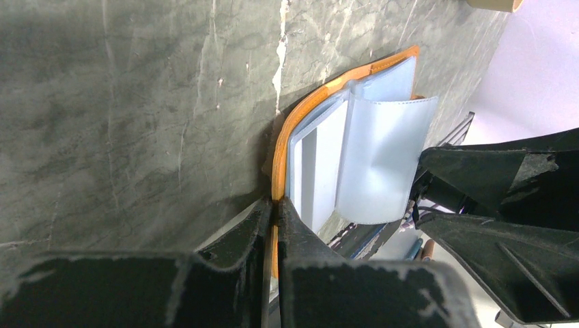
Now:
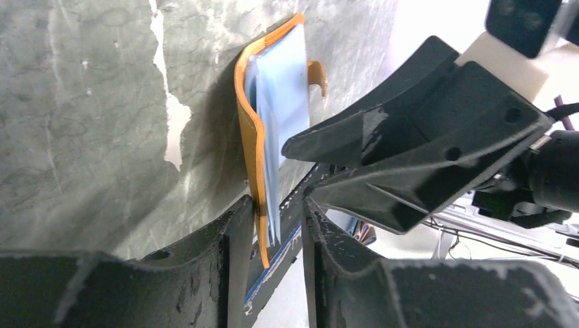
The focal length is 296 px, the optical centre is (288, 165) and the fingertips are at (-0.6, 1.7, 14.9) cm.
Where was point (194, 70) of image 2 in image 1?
[303, 90]
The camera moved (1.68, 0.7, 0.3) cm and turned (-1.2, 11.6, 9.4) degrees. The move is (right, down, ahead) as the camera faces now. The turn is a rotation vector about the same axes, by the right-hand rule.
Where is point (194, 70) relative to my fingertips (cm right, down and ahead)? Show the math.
In image 1: (303, 90)
Lens distortion: small
With the camera's turn undone = (303, 90) rotated by (1.2, -11.6, -9.4) degrees = (230, 86)
Parallax in x = 230 - 194 = 36 px
Pixels from centre = 230 - 288 = -58 px
Depth = (focal length * move right - pixels from centre * move ahead) / parallax = (296 * 1.68 - (-58) * 0.3) / 36 = (497.28 - (-17.4)) / 36 = 514.68 / 36 = 14.3 cm
Right of the camera = (x - centre x) * depth / focal length = (194 - 288) * 14.3 / 296 = -4.5 cm
Down from the camera = (y - centre y) * depth / focal length = (70 - 165) * 14.3 / 296 = -4.6 cm
From the fingertips = (right, down, depth) - fingertips = (-4.5, -4.6, 14.3) - (-0.6, 1.7, 14.9) = (-3.9, -6.3, -0.6) cm
If I closed now, would that point be between the fingertips? no
